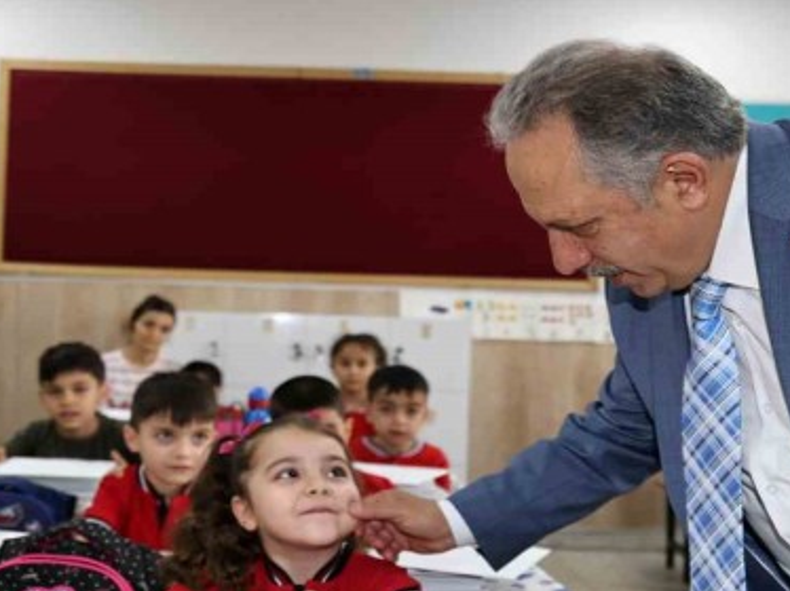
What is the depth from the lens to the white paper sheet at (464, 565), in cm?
250.4
